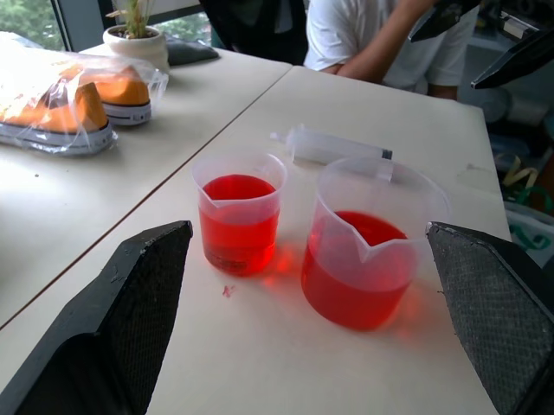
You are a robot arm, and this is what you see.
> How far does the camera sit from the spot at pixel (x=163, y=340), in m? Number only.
0.079
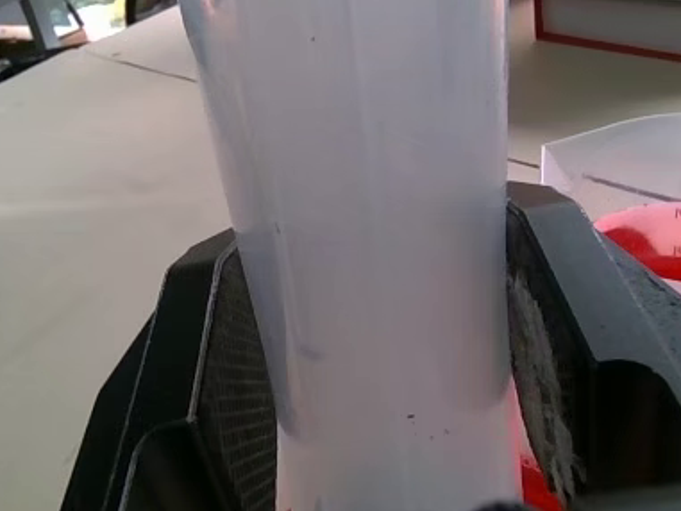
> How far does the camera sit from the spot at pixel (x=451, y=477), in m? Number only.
0.093
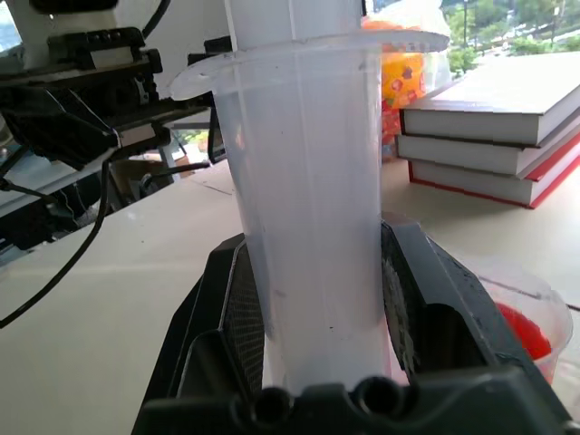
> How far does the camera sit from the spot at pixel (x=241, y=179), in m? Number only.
0.082
